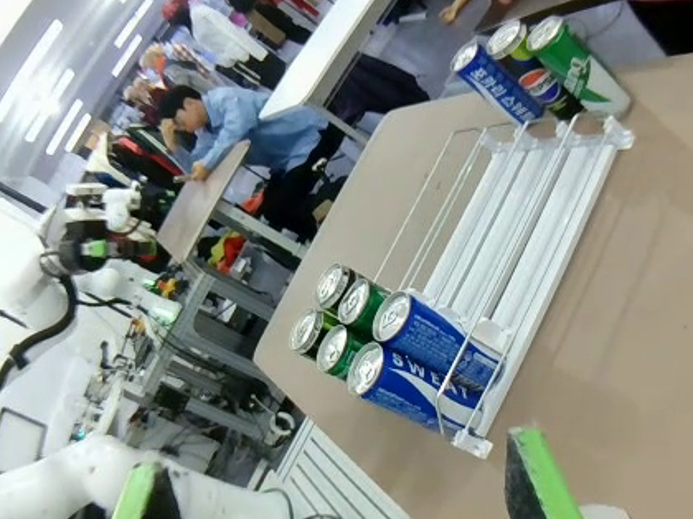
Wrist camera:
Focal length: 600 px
How far into the scene is the point at <416, 369>, counting from the camera in m? Answer: 0.55 m
distance from camera to the point at <179, 414> in m? Answer: 2.94 m
If I'm looking through this camera, how far away is the point at <111, 96> in m? Answer: 5.48 m
